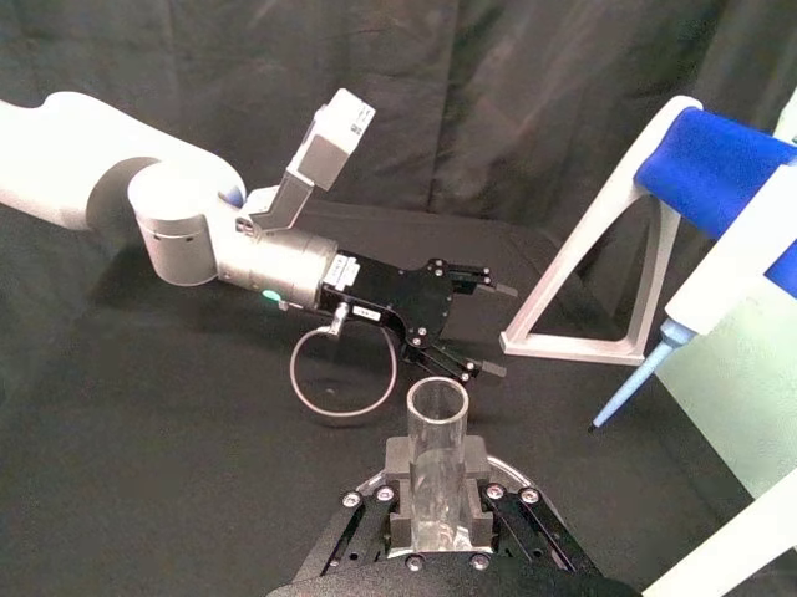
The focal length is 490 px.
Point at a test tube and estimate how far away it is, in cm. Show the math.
Location: (436, 398)
Opposite edges: (410, 463), (463, 463)
Size in the image = 463 − 410 = 53 px
Real size ≈ 1.6 cm
Depth = focal length × real size ÷ size in the image = 490 × 1.6 ÷ 53 = 14.8 cm
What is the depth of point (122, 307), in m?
0.482
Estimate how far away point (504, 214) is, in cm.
82.2
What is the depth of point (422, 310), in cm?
36.9
